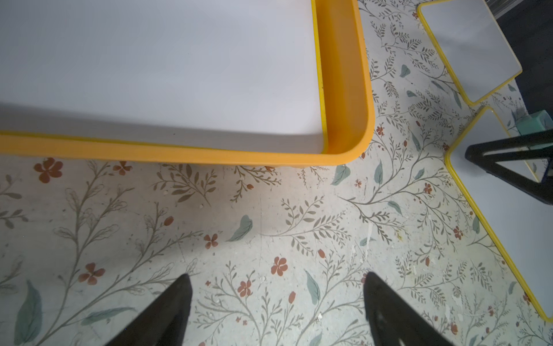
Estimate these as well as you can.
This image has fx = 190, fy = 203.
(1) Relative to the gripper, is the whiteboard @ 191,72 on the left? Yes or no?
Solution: Yes
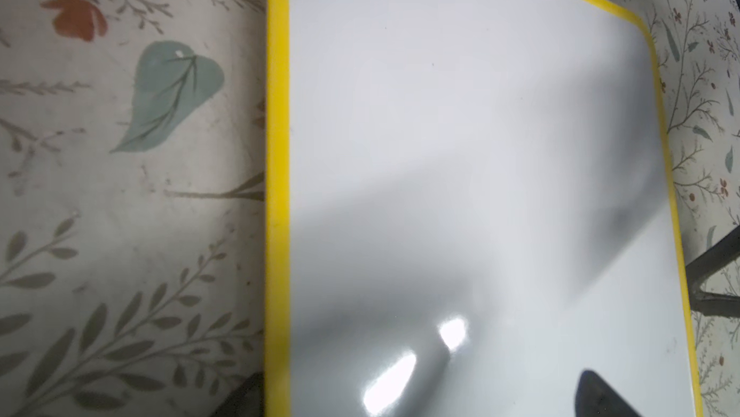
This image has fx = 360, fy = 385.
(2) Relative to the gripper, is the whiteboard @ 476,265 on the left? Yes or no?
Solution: No
